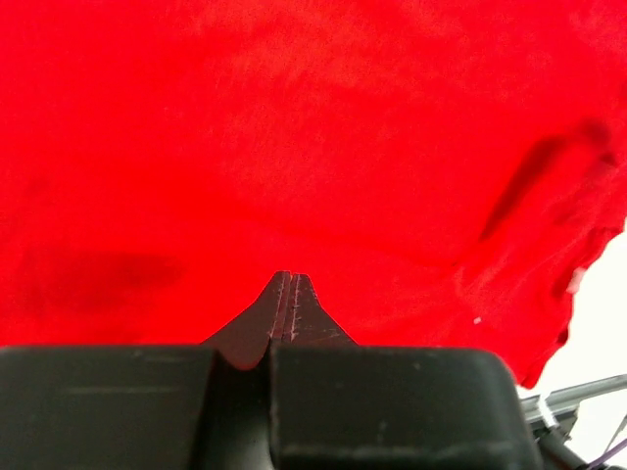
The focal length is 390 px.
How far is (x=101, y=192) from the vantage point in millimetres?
191

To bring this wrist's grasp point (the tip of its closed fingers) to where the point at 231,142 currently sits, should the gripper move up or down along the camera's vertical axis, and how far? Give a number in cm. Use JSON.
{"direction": "up", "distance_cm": 7.0}

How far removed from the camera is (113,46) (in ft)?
0.56

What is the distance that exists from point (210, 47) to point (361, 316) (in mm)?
218

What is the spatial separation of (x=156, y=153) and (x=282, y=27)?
0.306 ft

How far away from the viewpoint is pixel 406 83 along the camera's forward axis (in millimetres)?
247

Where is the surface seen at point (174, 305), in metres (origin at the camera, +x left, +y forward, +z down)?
(0.079, 0.232, 0.040)

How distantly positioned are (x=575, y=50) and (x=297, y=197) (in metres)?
0.26

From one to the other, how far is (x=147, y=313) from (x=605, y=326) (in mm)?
605

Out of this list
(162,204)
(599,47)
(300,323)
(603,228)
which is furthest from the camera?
(603,228)

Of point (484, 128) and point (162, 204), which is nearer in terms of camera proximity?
point (162, 204)

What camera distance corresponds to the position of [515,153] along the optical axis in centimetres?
31.8

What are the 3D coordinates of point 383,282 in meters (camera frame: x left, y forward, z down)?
(-0.061, 0.304, 0.035)

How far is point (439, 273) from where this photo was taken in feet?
1.09

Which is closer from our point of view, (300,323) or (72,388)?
(72,388)

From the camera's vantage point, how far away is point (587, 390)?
59.1 centimetres

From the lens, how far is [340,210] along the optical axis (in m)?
0.26

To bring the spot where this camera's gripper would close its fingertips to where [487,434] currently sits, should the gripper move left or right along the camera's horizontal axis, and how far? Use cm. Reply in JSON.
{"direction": "right", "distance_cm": 2.0}

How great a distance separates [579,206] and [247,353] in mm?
434

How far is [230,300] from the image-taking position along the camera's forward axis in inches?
9.76

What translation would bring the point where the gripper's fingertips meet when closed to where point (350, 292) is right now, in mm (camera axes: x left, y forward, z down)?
(-39, 144, 24)

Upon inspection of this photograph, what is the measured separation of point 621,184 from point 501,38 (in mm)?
264

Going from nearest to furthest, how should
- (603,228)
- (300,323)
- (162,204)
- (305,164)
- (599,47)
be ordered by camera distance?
(300,323), (162,204), (305,164), (599,47), (603,228)

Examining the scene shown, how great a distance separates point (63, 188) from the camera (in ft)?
0.60

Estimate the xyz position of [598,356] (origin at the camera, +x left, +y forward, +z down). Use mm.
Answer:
(-432, 563, 175)

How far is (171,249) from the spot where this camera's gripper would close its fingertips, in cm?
9.9

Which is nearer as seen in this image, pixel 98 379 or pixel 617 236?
pixel 98 379
